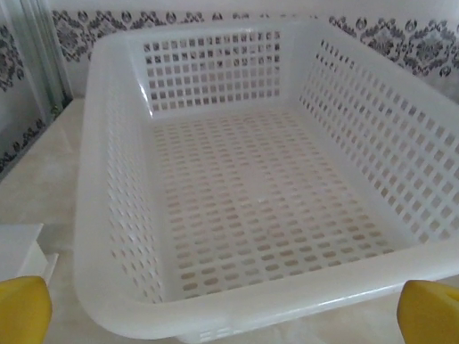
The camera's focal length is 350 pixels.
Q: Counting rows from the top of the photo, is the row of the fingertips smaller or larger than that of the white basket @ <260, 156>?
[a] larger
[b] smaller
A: a
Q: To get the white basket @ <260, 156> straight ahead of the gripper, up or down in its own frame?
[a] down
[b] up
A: a
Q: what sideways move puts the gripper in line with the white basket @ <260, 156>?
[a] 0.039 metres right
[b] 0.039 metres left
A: a
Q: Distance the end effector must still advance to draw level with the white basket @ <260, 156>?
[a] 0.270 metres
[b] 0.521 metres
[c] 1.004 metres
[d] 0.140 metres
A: a
